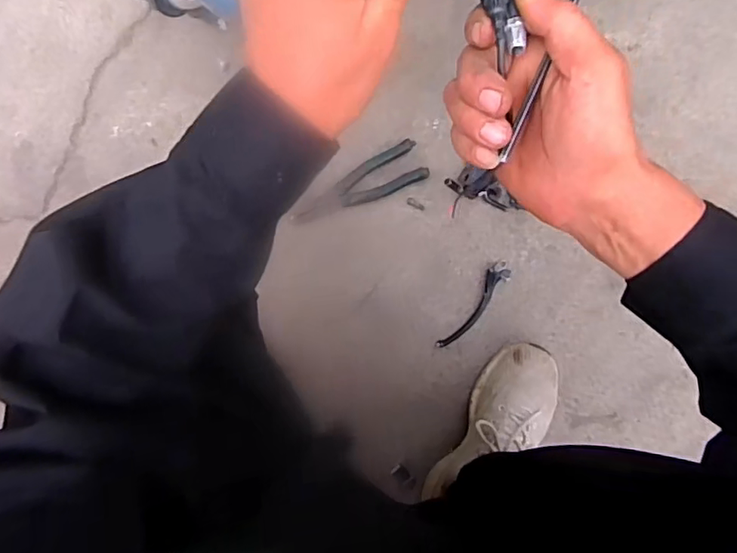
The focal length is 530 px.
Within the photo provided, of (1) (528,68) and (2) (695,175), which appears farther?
(2) (695,175)

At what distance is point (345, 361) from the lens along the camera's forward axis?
2.494 ft

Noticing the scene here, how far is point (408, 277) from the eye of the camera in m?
0.74

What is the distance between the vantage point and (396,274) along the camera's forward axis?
0.74 meters

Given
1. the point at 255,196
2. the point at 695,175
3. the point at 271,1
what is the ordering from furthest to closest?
the point at 695,175 → the point at 255,196 → the point at 271,1

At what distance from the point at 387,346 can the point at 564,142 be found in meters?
0.51

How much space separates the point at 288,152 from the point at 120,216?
108mm

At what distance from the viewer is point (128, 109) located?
73.9 cm

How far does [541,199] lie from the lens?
0.30m

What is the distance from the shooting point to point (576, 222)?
0.995 feet

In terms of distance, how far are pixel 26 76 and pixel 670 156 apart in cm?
87.2

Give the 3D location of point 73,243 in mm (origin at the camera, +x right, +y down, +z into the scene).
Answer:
(-159, -18, 286)

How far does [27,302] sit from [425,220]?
0.51 m

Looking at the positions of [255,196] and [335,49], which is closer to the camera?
[335,49]

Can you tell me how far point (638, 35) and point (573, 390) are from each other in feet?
1.50

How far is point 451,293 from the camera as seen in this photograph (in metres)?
0.73

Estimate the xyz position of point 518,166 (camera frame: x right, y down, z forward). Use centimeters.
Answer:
(8.6, -6.3, 30.9)

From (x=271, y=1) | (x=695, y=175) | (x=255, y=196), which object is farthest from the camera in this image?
(x=695, y=175)

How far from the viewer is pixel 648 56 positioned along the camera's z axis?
0.67m

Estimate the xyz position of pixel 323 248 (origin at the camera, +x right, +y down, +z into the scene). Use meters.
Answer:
(-0.063, -0.039, 0.744)

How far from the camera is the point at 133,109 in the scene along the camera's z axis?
0.74m

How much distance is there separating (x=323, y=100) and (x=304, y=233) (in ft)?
1.55

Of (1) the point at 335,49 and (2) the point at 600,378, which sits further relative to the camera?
(2) the point at 600,378
